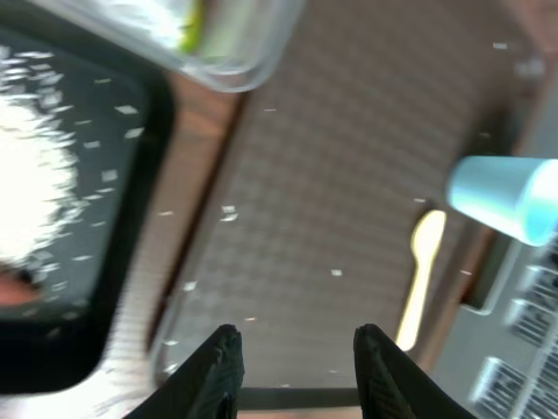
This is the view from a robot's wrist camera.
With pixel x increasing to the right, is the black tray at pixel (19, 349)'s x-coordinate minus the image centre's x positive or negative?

Negative

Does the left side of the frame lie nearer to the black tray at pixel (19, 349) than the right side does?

Yes

